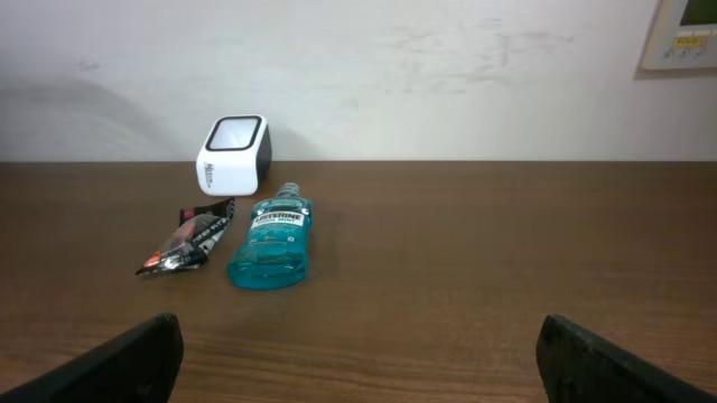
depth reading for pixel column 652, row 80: 0.529 m
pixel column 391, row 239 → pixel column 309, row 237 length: 0.098 m
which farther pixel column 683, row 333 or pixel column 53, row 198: Pixel column 53, row 198
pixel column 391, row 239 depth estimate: 0.427 m
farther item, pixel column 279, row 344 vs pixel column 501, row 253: Pixel column 501, row 253
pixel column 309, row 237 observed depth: 0.439 m
